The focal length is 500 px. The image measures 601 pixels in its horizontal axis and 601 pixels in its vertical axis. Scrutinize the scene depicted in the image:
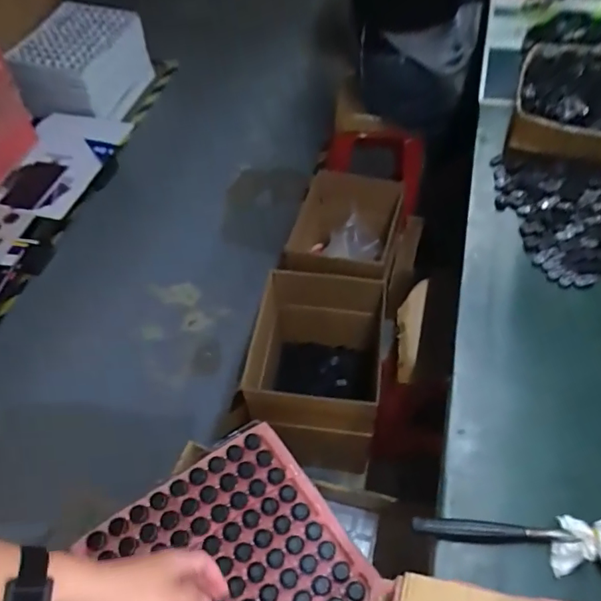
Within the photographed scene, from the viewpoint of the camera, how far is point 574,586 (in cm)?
49.5

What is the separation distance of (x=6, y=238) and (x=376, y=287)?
4.392ft

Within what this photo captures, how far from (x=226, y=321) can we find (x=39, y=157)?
1032mm

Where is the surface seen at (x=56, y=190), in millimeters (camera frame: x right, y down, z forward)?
(-864, -375, 1861)

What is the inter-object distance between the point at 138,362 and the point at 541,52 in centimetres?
132.9

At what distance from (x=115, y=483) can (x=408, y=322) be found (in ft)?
3.669

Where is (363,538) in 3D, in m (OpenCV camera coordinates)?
(0.125, 0.475, 0.926)

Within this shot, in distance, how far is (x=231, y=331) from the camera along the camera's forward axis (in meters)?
1.573

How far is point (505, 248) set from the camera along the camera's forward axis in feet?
2.642

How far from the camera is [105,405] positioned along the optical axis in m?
1.614

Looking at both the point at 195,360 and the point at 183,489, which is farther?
the point at 195,360

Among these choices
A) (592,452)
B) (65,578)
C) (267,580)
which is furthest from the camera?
(267,580)

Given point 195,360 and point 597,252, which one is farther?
point 195,360

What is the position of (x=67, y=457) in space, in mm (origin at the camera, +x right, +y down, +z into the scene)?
(-762, 520, 1593)

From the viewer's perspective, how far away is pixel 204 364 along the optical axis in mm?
1534

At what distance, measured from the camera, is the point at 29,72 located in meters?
2.206

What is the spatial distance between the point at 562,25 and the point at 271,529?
3.800 feet

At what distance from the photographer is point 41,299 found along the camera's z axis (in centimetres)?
170.1

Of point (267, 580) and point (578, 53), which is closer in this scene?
point (267, 580)

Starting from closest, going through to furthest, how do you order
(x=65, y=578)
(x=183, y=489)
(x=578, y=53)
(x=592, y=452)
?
(x=65, y=578), (x=592, y=452), (x=183, y=489), (x=578, y=53)

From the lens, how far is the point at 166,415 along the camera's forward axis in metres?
1.564

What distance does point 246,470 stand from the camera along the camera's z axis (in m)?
0.827

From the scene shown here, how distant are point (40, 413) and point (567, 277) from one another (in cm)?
155.9
